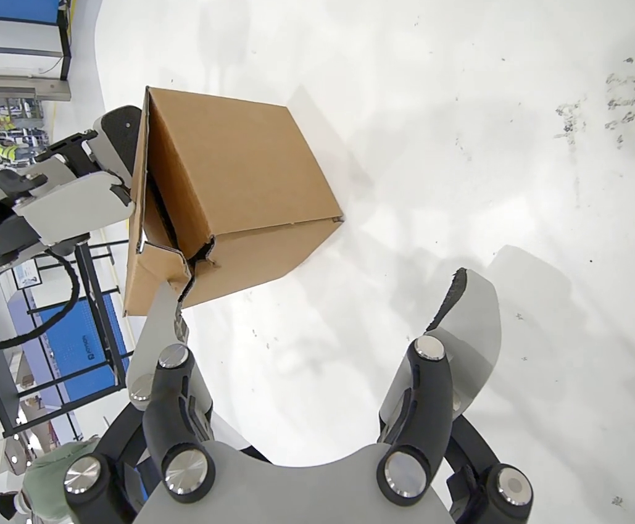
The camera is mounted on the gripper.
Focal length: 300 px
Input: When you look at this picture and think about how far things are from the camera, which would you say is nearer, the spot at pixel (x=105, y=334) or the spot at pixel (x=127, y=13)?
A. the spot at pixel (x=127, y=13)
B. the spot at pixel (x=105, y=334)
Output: A
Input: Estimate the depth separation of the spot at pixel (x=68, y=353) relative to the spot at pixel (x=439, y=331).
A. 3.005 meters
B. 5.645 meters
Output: A
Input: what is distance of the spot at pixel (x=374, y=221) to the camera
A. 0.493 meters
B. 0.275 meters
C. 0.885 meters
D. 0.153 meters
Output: D
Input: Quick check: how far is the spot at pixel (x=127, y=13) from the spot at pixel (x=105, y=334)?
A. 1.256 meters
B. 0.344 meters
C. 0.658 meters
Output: A
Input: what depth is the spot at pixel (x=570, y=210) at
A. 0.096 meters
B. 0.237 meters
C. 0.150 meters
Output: A
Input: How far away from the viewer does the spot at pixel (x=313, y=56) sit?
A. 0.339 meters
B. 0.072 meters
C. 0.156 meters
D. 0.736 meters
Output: C
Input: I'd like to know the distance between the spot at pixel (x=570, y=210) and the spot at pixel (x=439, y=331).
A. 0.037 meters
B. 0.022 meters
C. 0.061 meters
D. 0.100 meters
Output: C
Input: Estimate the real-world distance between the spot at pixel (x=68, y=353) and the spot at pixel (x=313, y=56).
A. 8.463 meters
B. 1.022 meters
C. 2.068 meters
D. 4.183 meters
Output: D
